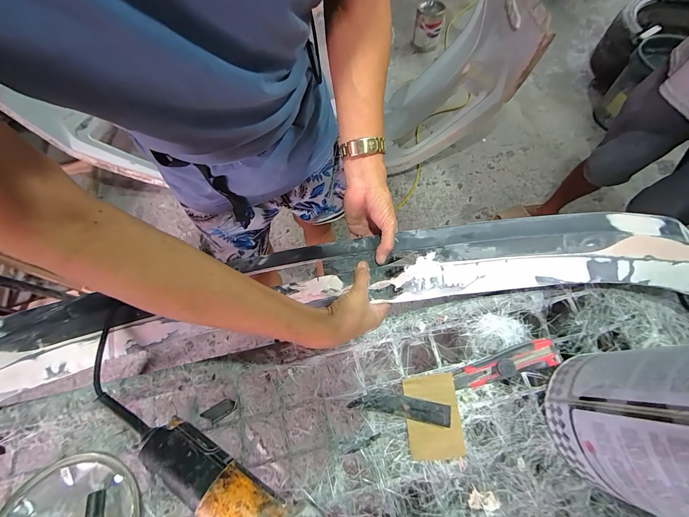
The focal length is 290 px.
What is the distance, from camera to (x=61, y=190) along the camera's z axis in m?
0.20

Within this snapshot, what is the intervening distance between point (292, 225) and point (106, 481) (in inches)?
44.01

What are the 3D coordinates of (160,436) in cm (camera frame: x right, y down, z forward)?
(-20.2, 19.5, 32.1)

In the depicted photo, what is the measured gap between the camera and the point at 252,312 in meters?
0.28

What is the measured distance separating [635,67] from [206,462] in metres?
2.04

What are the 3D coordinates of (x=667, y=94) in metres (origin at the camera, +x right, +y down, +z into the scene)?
(0.665, -0.337, 0.604)

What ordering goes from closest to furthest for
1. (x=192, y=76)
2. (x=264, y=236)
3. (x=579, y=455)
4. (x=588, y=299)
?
(x=192, y=76) < (x=579, y=455) < (x=588, y=299) < (x=264, y=236)

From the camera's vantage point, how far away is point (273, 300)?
0.30m

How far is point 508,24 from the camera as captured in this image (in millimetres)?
1105

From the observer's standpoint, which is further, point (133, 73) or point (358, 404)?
point (358, 404)

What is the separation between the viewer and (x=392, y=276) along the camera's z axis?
1.329ft

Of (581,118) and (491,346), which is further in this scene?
(581,118)

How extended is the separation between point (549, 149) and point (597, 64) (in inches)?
26.57

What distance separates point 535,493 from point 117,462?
504 millimetres

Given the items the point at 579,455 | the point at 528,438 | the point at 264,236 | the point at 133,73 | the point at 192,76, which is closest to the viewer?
the point at 133,73

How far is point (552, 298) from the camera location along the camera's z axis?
435 millimetres

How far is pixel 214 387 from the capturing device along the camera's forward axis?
0.39 m

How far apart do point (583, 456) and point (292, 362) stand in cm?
35.8

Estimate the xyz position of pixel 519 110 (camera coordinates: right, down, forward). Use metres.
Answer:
(1.008, -0.849, 1.682)

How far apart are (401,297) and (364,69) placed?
0.946 feet

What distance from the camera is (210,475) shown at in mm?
309

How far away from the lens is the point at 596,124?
1533 mm

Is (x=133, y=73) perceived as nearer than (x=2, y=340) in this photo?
Yes
